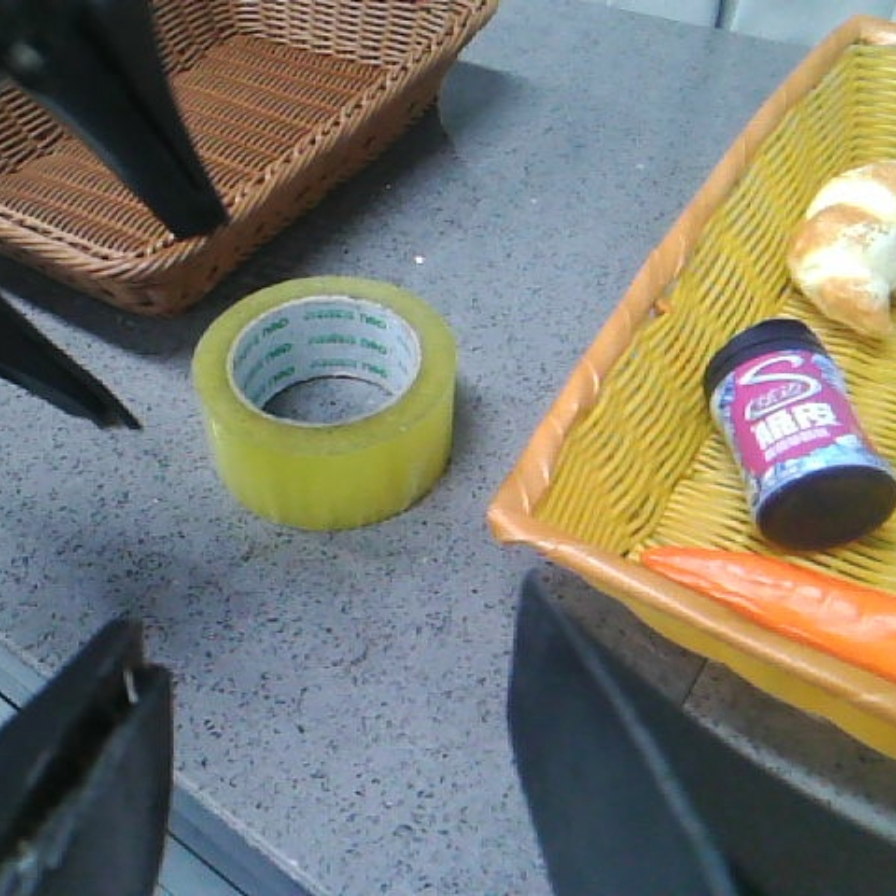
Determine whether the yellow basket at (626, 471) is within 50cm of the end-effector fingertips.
Yes
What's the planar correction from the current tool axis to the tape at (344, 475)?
0.7cm to the right, 7.1cm down
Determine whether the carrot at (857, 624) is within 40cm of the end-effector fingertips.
Yes
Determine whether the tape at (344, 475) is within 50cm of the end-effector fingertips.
Yes
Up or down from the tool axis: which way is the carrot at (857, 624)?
Down
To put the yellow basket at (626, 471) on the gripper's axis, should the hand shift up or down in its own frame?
Down
